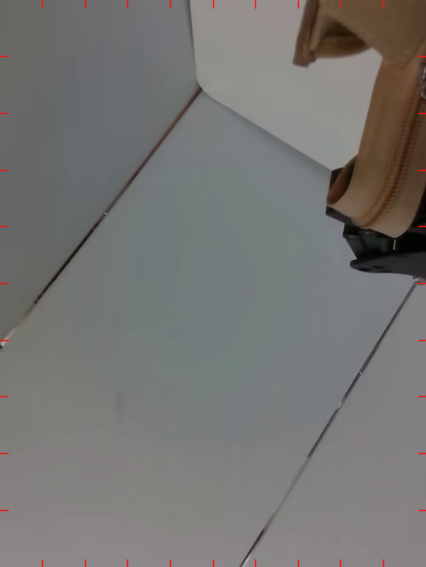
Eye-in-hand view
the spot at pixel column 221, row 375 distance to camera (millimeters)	679
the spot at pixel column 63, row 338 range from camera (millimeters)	681
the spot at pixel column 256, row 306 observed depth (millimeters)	701
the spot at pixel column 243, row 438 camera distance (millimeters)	662
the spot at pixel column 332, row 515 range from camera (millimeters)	646
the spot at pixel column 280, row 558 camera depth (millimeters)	633
